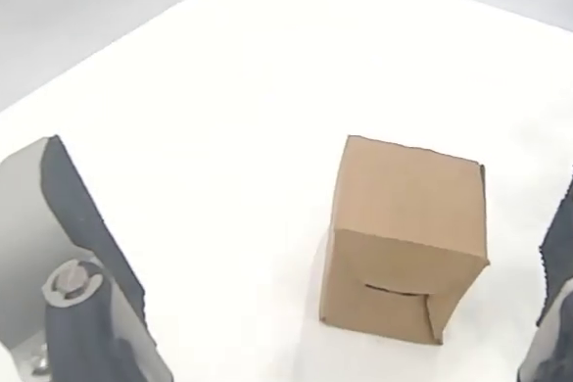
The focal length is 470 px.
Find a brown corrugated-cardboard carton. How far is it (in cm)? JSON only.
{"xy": [407, 238], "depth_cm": 22.9}
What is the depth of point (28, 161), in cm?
9.1
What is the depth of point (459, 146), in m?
0.427
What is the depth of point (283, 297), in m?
0.290
